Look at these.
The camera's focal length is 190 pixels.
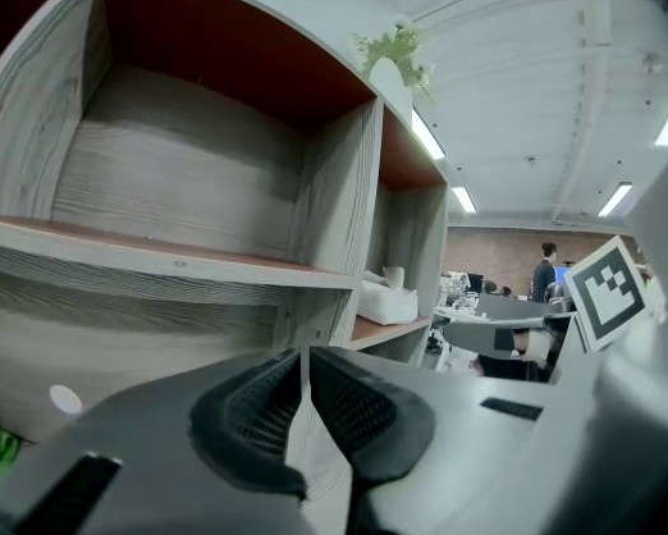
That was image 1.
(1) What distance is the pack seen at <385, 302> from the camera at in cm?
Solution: Approx. 26.3 cm.
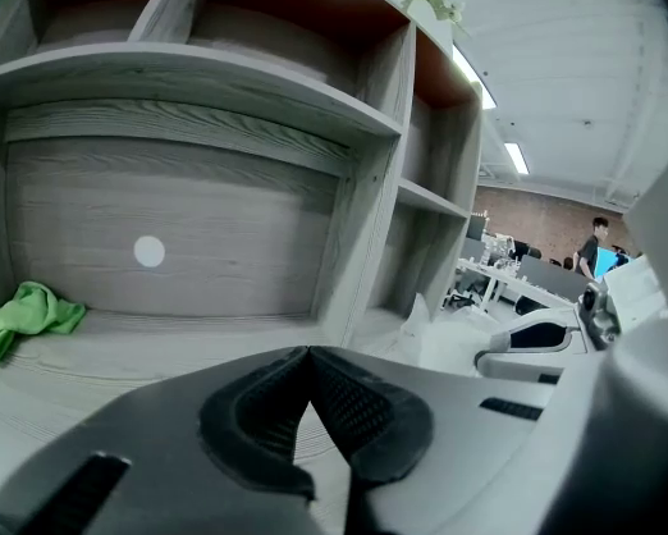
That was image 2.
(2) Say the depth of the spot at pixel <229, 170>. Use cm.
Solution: Approx. 23.4 cm.
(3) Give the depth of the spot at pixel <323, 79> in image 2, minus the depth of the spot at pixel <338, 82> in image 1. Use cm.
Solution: 9.1 cm.
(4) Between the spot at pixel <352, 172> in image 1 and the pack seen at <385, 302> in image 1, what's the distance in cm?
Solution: Approx. 17.2 cm.
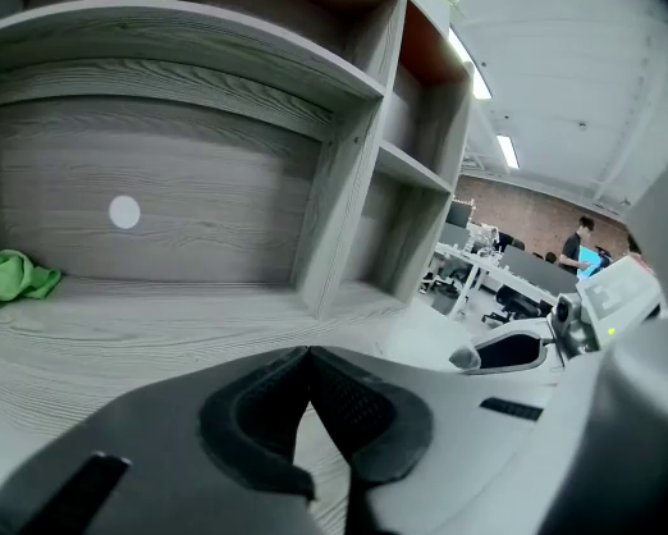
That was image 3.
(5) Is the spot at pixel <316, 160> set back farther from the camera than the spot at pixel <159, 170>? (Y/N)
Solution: Y.
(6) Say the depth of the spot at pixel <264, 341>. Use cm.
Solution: Approx. 22.7 cm.
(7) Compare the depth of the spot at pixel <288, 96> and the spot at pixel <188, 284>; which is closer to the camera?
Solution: The spot at pixel <288, 96>.
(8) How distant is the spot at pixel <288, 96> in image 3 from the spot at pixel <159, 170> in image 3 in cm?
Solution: Approx. 21.8 cm.
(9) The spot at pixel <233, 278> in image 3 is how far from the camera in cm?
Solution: Approx. 31.9 cm.
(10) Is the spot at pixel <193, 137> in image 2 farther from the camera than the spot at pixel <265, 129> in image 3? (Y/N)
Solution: N.
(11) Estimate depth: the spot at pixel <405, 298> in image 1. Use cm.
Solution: Approx. 28.8 cm.
